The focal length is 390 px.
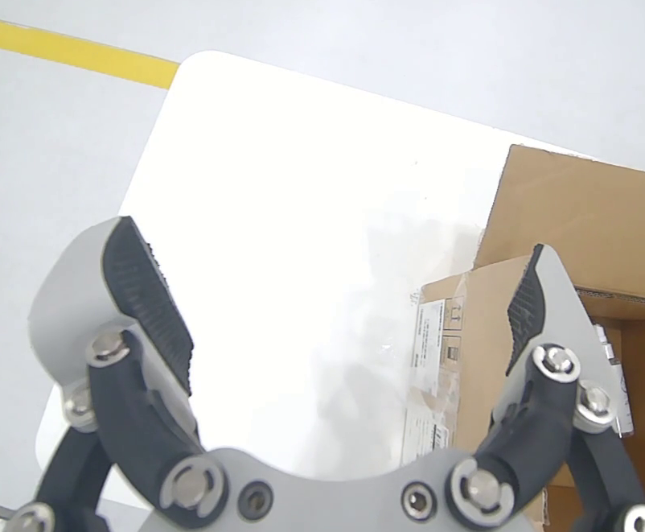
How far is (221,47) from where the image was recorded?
124.8cm

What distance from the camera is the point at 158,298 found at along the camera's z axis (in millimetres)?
105

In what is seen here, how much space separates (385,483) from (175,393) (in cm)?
5.2

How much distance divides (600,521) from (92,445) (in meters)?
0.103

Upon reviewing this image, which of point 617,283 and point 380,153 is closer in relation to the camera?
point 617,283

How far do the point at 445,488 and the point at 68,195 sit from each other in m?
1.355

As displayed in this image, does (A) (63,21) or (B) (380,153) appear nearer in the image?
(B) (380,153)

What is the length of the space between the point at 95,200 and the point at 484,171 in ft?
3.605

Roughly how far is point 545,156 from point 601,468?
0.303 metres

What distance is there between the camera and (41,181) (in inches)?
45.05

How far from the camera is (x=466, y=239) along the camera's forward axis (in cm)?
53.2

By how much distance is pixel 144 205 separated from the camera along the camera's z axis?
1.669 feet

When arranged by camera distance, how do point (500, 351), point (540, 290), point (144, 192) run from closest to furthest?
1. point (540, 290)
2. point (500, 351)
3. point (144, 192)

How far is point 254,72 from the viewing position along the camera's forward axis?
548 millimetres

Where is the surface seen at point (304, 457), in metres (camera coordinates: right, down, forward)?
(-0.021, 0.230, 0.480)

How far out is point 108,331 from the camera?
86 millimetres

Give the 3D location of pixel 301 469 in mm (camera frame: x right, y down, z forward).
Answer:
(-24, 243, 478)

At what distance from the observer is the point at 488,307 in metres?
0.313

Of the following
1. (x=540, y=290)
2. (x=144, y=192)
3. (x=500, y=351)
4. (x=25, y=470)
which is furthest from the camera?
(x=25, y=470)

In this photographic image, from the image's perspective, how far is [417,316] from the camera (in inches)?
20.24

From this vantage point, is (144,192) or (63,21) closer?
(144,192)

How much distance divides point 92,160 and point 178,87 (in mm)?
806

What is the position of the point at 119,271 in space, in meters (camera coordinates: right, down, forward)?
(-0.049, 0.001, 0.094)
